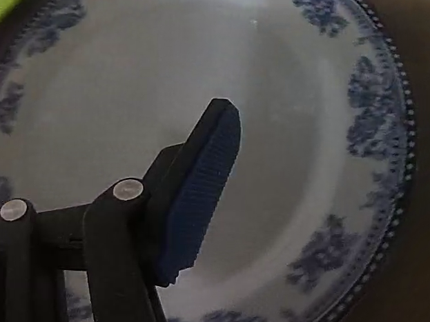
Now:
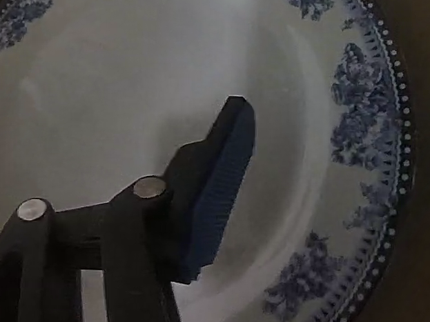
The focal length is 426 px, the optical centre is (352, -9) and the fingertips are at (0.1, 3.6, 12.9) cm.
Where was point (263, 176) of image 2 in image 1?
[281, 167]
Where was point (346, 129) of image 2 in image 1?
[359, 127]
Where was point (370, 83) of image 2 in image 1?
[380, 89]
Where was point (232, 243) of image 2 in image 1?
[256, 225]
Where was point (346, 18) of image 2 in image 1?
[359, 36]
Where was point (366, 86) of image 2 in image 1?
[376, 92]
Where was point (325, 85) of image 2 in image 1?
[341, 91]
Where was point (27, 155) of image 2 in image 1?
[56, 152]
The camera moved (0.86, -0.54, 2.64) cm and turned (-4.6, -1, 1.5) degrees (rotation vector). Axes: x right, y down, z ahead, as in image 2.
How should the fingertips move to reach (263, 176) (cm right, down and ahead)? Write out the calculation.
Same point in image 1: (281, 167)
Lens distortion: large, but it has little effect on this depth
Corrected for the turn = (281, 167) rotated by (4.6, 1, -1.5) degrees = (295, 129)
Shift in y = 129 − 176 = -47 px
Pixels from centre = 129 − (-9) = 138 px
Depth = (focal length × move down − pixels from centre × move ahead) ÷ shift = (426 × (-0.54) − 138 × 2.64) ÷ (-47) = (-230.04 − 364.32) ÷ (-47) = -594.36 ÷ (-47) = 12.6 cm
Right of the camera ≈ -2.9 cm
Down from the camera ≈ 6.0 cm
From the fingertips = (right, down, depth) − fingertips = (-2.9, 6.0, 12.6) − (0.1, 3.6, 12.9) = (-3.0, 2.4, -0.3) cm
Between the fingers? no
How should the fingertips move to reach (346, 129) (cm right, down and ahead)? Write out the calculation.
Same point in image 1: (359, 127)
Lens distortion: small
Corrected for the turn = (359, 127) rotated by (4.6, 1, -1.5) degrees = (369, 90)
Shift in y = 90 − 129 = -39 px
Pixels from centre = 90 − (-9) = 99 px
Depth = (focal length × move down − pixels from centre × move ahead) ÷ shift = (426 × (-0.54) − 99 × 2.64) ÷ (-39) = (-230.04 − 261.36) ÷ (-39) = -491.4 ÷ (-39) = 12.6 cm
Right of the camera = (x − centre x) × depth ÷ focal length = (346 − 352) × 12.6 ÷ 426 = -0.2 cm
Down from the camera = (y − centre y) × depth ÷ focal length = (129 − (-9)) × 12.6 ÷ 426 = 4.1 cm
From the fingertips = (right, down, depth) − fingertips = (-0.2, 4.1, 12.6) − (0.1, 3.6, 12.9) = (-0.3, 0.5, -0.3) cm
Between the fingers? yes
